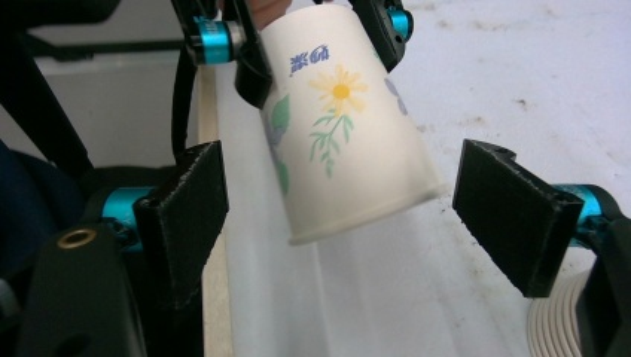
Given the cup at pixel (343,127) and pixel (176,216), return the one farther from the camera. cup at pixel (343,127)
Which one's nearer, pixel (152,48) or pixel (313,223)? pixel (313,223)
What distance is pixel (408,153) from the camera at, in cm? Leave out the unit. 11.4
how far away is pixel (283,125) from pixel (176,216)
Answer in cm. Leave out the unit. 6.0
